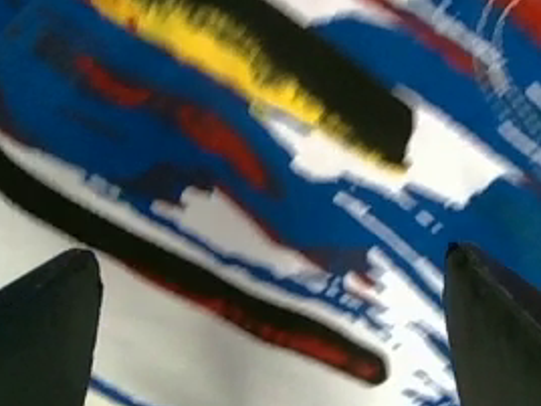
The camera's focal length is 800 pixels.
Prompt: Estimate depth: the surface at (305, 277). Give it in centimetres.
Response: about 21.8 cm

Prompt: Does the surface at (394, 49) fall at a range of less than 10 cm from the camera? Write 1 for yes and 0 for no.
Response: 0

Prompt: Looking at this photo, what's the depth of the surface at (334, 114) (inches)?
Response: about 8.1 in

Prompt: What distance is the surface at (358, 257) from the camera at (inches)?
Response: about 8.8 in

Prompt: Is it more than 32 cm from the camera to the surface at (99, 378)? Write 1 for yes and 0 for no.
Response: 0

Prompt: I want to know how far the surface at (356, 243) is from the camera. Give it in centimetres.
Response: about 22.1 cm

